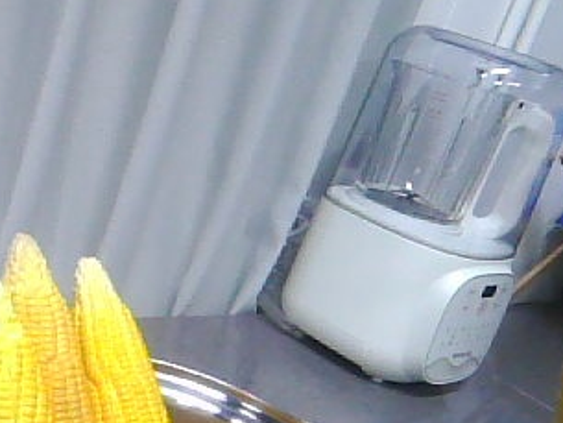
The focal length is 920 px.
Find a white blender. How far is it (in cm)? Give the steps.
Location: (401, 277)
Endpoints: (339, 168), (516, 243)
Size in pixels = √((516 - 339)² + (243 - 168)²) = 192 px
Real size ≈ 20.8 cm
Distance = focal length · real size / size in pixels = 920 · 20.8 / 192 = 99.7 cm
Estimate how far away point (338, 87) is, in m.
0.97
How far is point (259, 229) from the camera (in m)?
1.02
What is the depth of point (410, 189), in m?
1.04
